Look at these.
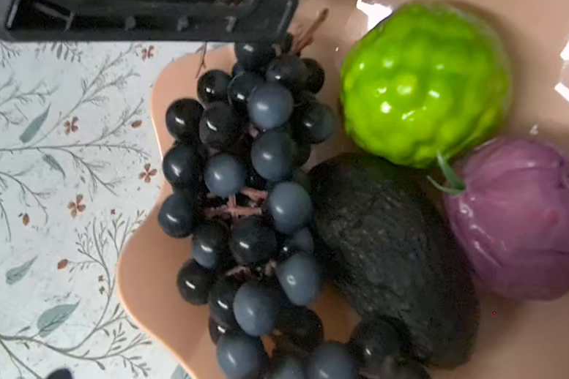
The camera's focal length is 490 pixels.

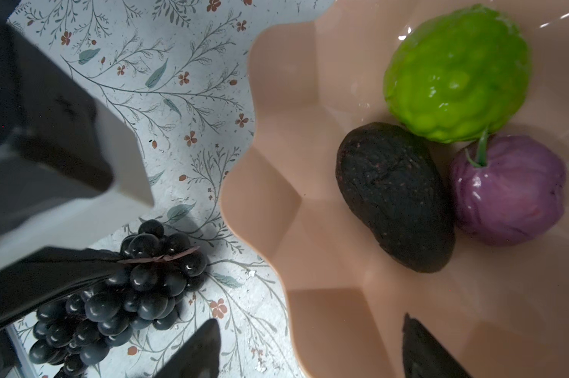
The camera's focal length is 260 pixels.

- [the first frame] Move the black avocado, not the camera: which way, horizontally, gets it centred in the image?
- Left
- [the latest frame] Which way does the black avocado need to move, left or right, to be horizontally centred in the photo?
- Left
